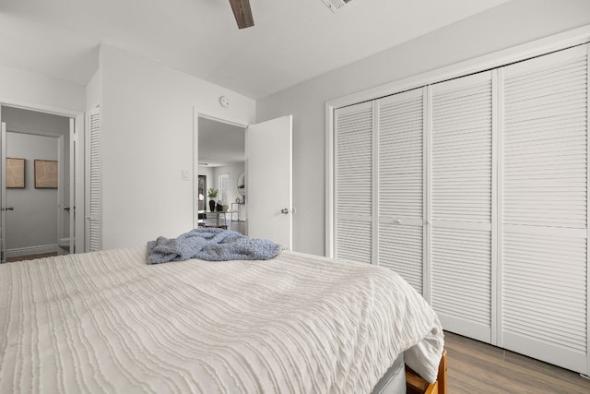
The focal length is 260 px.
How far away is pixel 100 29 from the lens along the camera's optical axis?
2201 mm

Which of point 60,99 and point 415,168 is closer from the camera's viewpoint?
point 415,168

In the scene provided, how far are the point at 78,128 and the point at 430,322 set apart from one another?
415cm

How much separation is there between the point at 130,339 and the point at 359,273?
2.74 ft

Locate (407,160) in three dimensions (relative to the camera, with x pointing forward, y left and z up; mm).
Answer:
(2369, -1013, 333)

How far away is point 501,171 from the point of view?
191 cm

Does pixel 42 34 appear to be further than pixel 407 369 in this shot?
Yes

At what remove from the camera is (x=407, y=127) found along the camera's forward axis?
2369 millimetres

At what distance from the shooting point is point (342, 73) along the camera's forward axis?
2.80 m

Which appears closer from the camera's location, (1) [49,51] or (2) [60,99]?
(1) [49,51]

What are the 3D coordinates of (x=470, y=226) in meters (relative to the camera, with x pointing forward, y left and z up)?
(2.04, -1.37, -0.23)

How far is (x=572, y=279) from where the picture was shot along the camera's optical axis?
1666 mm

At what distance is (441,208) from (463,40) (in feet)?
4.40

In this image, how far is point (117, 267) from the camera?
4.31 ft

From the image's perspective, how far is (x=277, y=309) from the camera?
0.81m

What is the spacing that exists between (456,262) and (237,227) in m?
7.16

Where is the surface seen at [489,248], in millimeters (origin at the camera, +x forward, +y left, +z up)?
(1962, -1460, -387)

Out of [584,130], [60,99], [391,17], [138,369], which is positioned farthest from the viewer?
[60,99]

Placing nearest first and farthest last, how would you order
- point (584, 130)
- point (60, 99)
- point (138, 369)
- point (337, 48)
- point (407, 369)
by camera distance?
point (138, 369) → point (407, 369) → point (584, 130) → point (337, 48) → point (60, 99)

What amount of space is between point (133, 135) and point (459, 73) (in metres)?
2.93

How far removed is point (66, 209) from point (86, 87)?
2211 mm

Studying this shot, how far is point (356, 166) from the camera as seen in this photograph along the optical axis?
272 centimetres

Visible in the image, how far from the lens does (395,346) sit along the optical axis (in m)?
0.88
